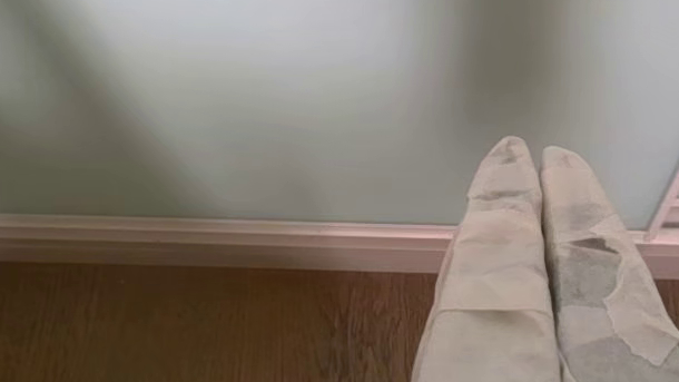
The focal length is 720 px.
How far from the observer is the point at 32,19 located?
56.6 centimetres

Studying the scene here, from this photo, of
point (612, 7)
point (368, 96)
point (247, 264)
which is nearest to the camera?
point (612, 7)

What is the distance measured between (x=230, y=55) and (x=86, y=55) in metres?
0.114

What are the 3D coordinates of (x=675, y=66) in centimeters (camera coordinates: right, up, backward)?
(25.1, 9.4, -50.4)

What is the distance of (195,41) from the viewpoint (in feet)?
1.844

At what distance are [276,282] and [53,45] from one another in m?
0.368

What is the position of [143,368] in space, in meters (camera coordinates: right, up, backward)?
(-0.208, -0.193, -0.822)

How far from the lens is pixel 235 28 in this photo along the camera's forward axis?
0.543 meters

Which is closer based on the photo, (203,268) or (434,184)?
(434,184)

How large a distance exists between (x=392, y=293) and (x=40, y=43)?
1.418 feet

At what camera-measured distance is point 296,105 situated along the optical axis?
2.012 feet

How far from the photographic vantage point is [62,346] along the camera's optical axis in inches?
33.42

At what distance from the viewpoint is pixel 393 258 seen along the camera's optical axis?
816 mm

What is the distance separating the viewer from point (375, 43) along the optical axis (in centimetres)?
53.3

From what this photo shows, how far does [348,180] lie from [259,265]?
0.675ft

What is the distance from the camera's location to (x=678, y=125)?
558 millimetres

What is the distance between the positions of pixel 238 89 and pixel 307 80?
0.196 feet

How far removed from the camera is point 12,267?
2.980 feet

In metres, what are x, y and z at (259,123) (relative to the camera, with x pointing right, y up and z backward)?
(-0.065, 0.058, -0.640)

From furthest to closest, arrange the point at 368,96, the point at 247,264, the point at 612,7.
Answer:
the point at 247,264 > the point at 368,96 > the point at 612,7

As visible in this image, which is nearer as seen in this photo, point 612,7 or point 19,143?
point 612,7

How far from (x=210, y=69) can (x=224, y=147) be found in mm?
110

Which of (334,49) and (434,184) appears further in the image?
(434,184)
